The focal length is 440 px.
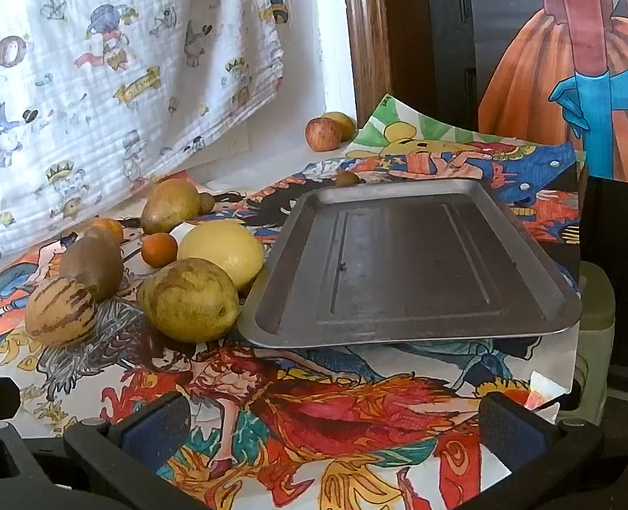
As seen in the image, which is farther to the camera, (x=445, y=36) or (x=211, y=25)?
(x=445, y=36)

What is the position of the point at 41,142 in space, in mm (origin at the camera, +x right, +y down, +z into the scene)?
(-292, -125, 403)

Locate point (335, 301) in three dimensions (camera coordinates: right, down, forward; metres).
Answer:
(0.014, 0.031, 0.296)

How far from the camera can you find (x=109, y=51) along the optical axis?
0.44 m

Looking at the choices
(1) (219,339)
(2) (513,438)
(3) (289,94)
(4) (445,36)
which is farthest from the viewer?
(4) (445,36)

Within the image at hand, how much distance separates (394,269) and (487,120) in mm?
712

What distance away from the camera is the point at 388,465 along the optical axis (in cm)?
16.7

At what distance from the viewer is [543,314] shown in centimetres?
24.3

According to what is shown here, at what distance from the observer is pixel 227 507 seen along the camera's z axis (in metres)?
0.16

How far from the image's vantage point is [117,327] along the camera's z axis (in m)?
0.29

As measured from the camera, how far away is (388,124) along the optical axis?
0.76 metres

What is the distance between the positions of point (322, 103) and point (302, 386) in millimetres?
709

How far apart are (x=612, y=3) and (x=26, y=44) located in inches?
37.39

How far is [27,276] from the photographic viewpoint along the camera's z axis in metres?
0.40

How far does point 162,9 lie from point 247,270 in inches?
15.49

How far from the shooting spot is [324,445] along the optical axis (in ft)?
0.60

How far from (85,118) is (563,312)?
492mm

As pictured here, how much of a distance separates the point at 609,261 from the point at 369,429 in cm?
90.9

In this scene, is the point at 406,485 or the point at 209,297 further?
the point at 209,297

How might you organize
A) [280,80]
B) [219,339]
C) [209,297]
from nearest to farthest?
[209,297] → [219,339] → [280,80]

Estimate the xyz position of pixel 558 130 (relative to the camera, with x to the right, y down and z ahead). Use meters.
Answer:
(0.501, -0.267, 0.801)

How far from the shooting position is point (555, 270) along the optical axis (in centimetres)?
26.8

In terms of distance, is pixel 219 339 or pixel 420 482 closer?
pixel 420 482
